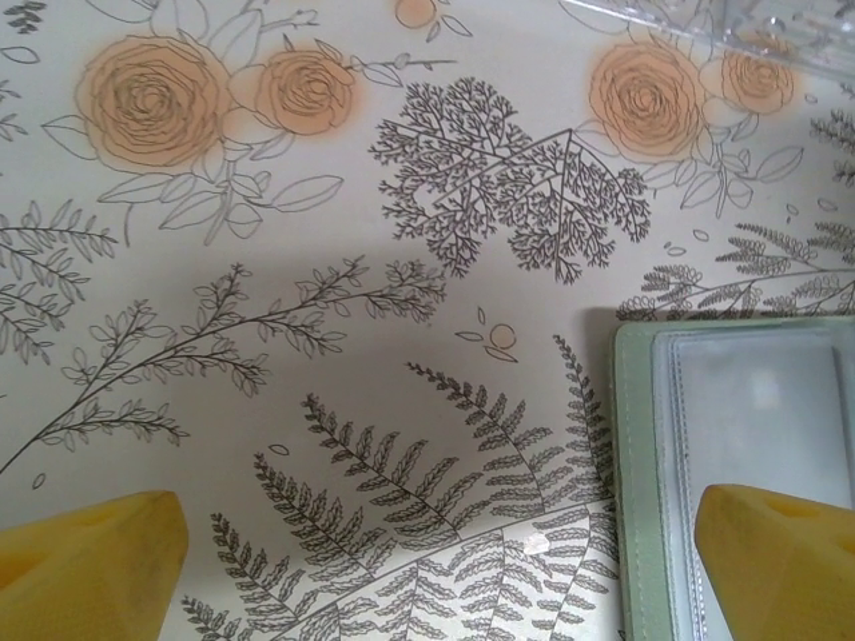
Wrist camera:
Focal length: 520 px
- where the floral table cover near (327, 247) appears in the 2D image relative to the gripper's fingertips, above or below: above
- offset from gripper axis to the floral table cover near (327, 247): 3.1 cm left, then 2.7 cm up
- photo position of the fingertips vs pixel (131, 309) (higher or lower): lower
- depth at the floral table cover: 14.5 cm
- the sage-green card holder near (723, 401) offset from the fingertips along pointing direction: 5.2 cm
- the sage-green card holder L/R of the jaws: right
